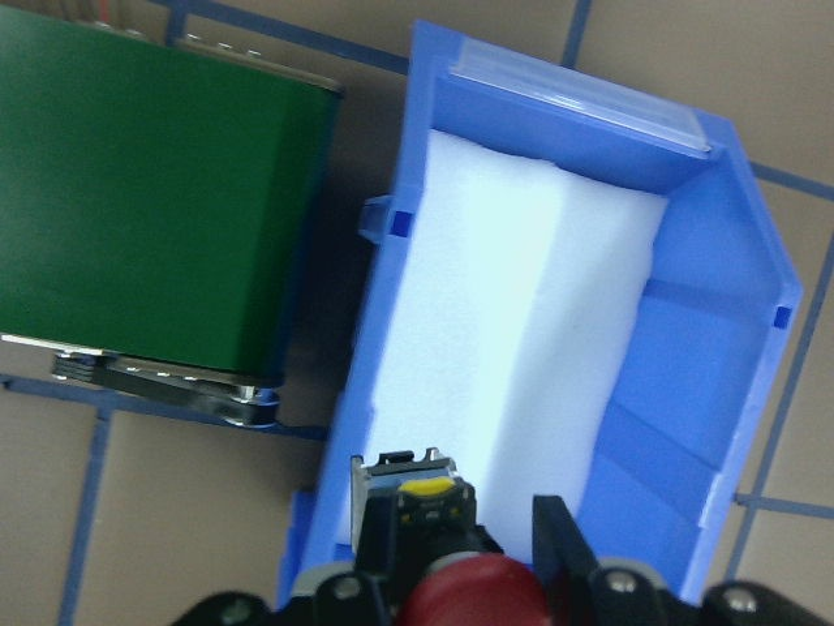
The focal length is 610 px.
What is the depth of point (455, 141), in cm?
35.3
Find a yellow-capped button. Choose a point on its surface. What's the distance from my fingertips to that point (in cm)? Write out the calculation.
Where the fingertips would meet: pixel (464, 531), depth ≈ 16.0 cm
Yellow-capped button: pixel (435, 485), depth ≈ 16.8 cm
Ahead = object depth - fingertip depth = 16.8 - 16.0 = 0.8 cm
Right of the fingertips ≈ -0.7 cm
Down from the fingertips ≈ -1.0 cm
Total distance = √(ahead² + right² + down²) = √(0.8² + (-0.7)² + (-1.0)²) = 1.5 cm
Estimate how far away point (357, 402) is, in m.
0.258
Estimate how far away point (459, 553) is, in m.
0.143
